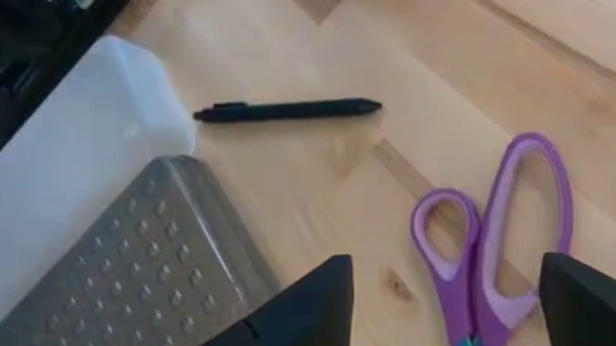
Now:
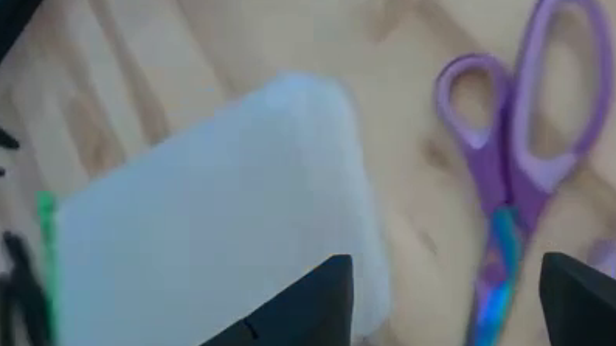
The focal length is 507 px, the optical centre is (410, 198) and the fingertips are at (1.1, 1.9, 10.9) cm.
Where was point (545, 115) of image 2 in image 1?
[506, 251]
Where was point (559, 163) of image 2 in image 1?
[520, 303]
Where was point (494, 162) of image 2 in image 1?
[462, 295]
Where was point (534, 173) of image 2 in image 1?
[498, 308]
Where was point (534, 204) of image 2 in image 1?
[497, 339]
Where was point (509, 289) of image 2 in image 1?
out of view
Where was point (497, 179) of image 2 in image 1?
[464, 311]
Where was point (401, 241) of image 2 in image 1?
out of view
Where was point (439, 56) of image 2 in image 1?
[399, 194]
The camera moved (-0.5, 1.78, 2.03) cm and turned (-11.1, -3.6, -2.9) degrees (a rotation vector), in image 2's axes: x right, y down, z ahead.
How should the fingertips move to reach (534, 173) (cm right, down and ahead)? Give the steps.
Match in image 1: (498, 308)
Lens distortion: small
With the camera's turn undone = (498, 308) rotated by (11.1, 3.6, 2.9) degrees = (526, 214)
Shift in y = 214 − 173 = 41 px
Pixels from centre = 214 − 198 = 16 px
Depth = (focal length × move down − pixels from centre × move ahead) ÷ shift = (507 × 1.78 − 16 × 2.03) ÷ 41 = (902.46 − 32.48) ÷ 41 = 869.98 ÷ 41 = 21.2 cm
Right of the camera = (x − centre x) × depth ÷ focal length = (534 − 410) × 21.2 ÷ 507 = 5.2 cm
Down from the camera = (y − centre y) × depth ÷ focal length = (173 − 198) × 21.2 ÷ 507 = -1.0 cm
Offset = (right, down, depth) − fingertips = (5.2, -1.0, 21.2) − (1.1, 1.9, 10.9) = (4.1, -2.9, 10.3) cm
Would closing now pinch that exact spot? no
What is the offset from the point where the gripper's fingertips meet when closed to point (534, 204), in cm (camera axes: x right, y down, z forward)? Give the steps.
Match in image 1: (497, 339)
Lens distortion: small
With the camera's turn undone = (497, 339) rotated by (11.1, 3.6, 2.9) degrees = (522, 243)
Shift in y = 243 − 204 = 39 px
Pixels from centre = 243 − 198 = 45 px
Depth = (focal length × move down − pixels from centre × move ahead) ÷ shift = (507 × 1.78 − 45 × 2.03) ÷ 39 = (902.46 − 91.35) ÷ 39 = 811.11 ÷ 39 = 20.8 cm
Right of the camera = (x − centre x) × depth ÷ focal length = (534 − 410) × 20.8 ÷ 507 = 5.1 cm
Down from the camera = (y − centre y) × depth ÷ focal length = (204 − 198) × 20.8 ÷ 507 = 0.2 cm
Offset = (right, down, depth) − fingertips = (5.1, 0.2, 20.8) − (1.1, 1.9, 10.9) = (4.0, -1.7, 9.9) cm
Would closing now pinch that exact spot? no
